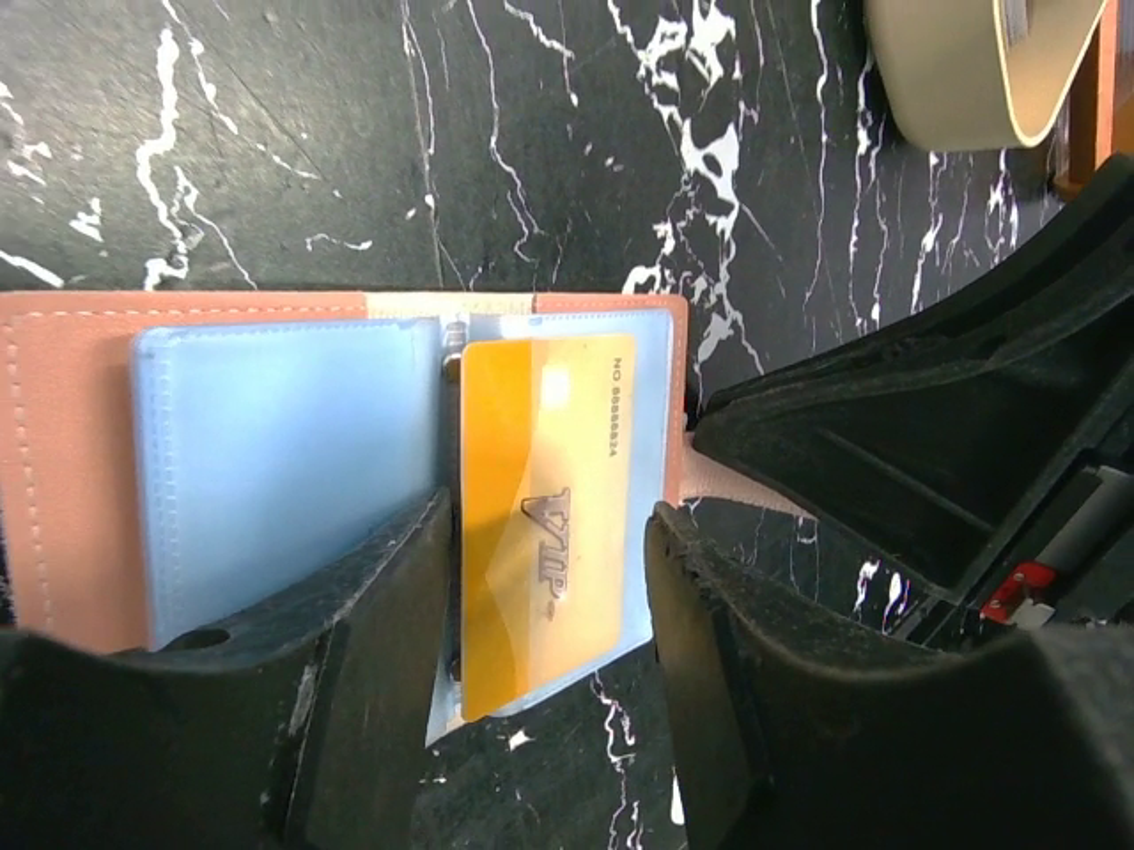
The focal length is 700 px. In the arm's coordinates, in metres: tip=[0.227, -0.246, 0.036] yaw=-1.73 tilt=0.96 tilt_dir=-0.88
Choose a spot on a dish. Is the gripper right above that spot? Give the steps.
Dish: pixel (948, 69)
Going straight down, the gripper lands at: (521, 509)
Error right in the picture ≈ 0.168 m
Error up in the picture ≈ 0.120 m
Picture right, in the arm's axes = (cos(yaw), sin(yaw)) = (cos(-1.73), sin(-1.73)) = (-0.159, -0.987)
Picture up, in the arm's axes = (-sin(yaw), cos(yaw)) = (0.987, -0.159)
Move = error right · picture right + error up · picture up = 0.168 · (-0.159, -0.987) + 0.120 · (0.987, -0.159) = (0.092, -0.185) m
New position = tip + move = (0.227, -0.246) + (0.092, -0.185) = (0.319, -0.431) m
Length of the move = √(0.092² + (-0.185)²) = 0.207 m
Lined up (within 0.02 m)? 0.207 ≥ 0.02, so no
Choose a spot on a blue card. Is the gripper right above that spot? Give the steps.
Blue card: pixel (284, 468)
Going straight down, the gripper lands at: (521, 509)
Error right in the picture ≈ -0.052 m
Error up in the picture ≈ 0.018 m
Picture right, in the arm's axes = (cos(yaw), sin(yaw)) = (cos(-1.73), sin(-1.73)) = (-0.159, -0.987)
Picture up, in the arm's axes = (-sin(yaw), cos(yaw)) = (0.987, -0.159)
Move = error right · picture right + error up · picture up = -0.052 · (-0.159, -0.987) + 0.018 · (0.987, -0.159) = (0.026, 0.048) m
New position = tip + move = (0.227, -0.246) + (0.026, 0.048) = (0.253, -0.198) m
Length of the move = √(0.026² + 0.048²) = 0.055 m
Lined up (within 0.02 m)? 0.055 ≥ 0.02, so no
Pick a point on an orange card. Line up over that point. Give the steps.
Orange card: pixel (541, 408)
Going straight down, the gripper lands at: (521, 509)
Error right in the picture ≈ 0.006 m
Error up in the picture ≈ 0.022 m
Picture right, in the arm's axes = (cos(yaw), sin(yaw)) = (cos(-1.73), sin(-1.73)) = (-0.159, -0.987)
Picture up, in the arm's axes = (-sin(yaw), cos(yaw)) = (0.987, -0.159)
Move = error right · picture right + error up · picture up = 0.006 · (-0.159, -0.987) + 0.022 · (0.987, -0.159) = (0.021, -0.009) m
New position = tip + move = (0.227, -0.246) + (0.021, -0.009) = (0.248, -0.255) m
Length of the move = √(0.021² + (-0.009)²) = 0.023 m
Lined up before the move (within 0.02 m)? 0.023 ≥ 0.02, so no
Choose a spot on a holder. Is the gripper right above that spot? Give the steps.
Holder: pixel (54, 461)
Going straight down, the gripper lands at: (521, 509)
Error right in the picture ≈ -0.083 m
Error up in the picture ≈ 0.023 m
Picture right, in the arm's axes = (cos(yaw), sin(yaw)) = (cos(-1.73), sin(-1.73)) = (-0.159, -0.987)
Picture up, in the arm's axes = (-sin(yaw), cos(yaw)) = (0.987, -0.159)
Move = error right · picture right + error up · picture up = -0.083 · (-0.159, -0.987) + 0.023 · (0.987, -0.159) = (0.036, 0.078) m
New position = tip + move = (0.227, -0.246) + (0.036, 0.078) = (0.263, -0.168) m
Length of the move = √(0.036² + 0.078²) = 0.086 m
Lined up (within 0.02 m)? 0.086 ≥ 0.02, so no
